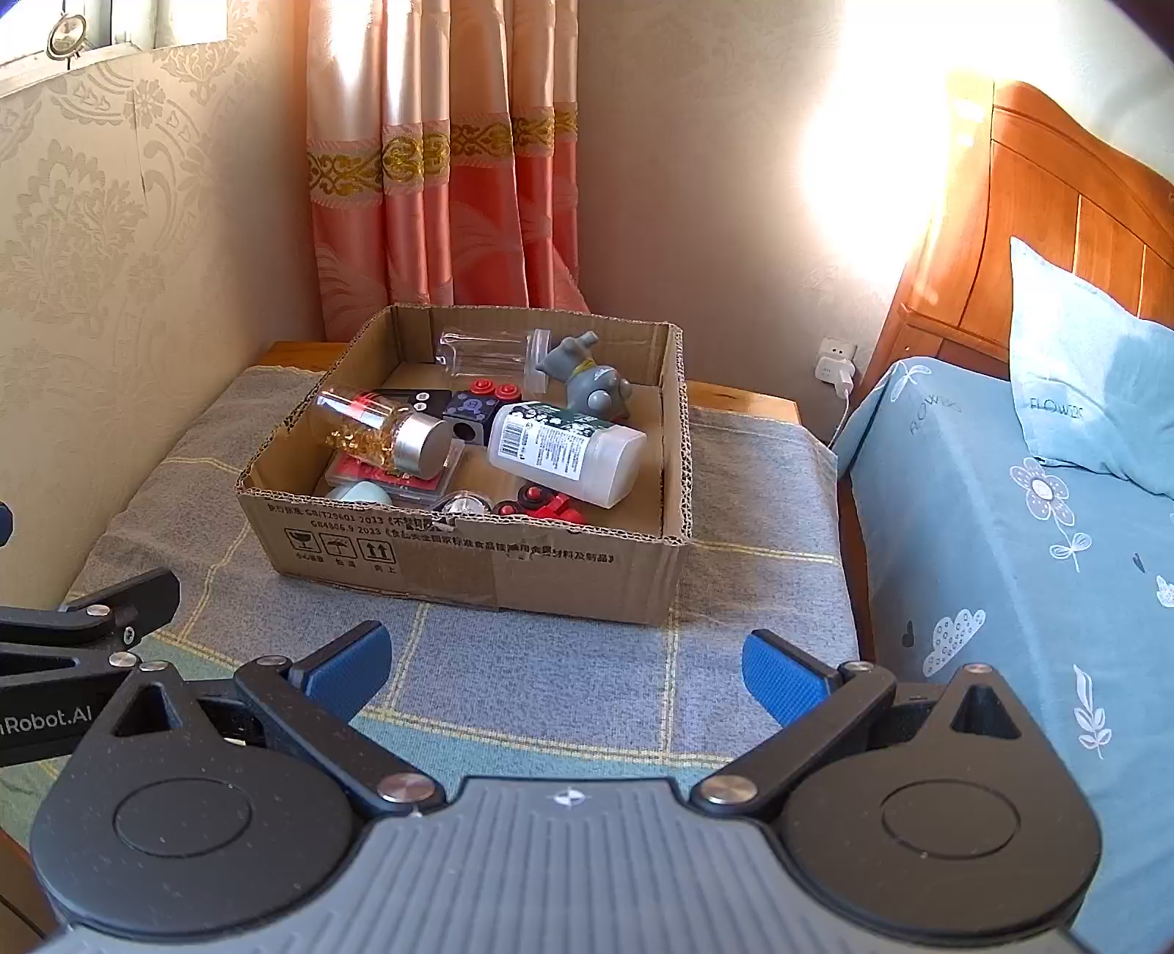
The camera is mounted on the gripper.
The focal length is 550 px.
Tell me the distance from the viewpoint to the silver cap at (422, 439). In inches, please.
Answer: 12.6 in
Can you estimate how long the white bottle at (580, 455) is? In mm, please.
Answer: 91 mm
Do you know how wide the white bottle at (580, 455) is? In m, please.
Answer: 0.048 m
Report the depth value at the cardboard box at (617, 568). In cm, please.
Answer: 27.3 cm
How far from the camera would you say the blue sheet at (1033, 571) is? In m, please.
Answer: 0.502 m
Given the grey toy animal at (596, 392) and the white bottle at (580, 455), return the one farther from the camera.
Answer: The grey toy animal
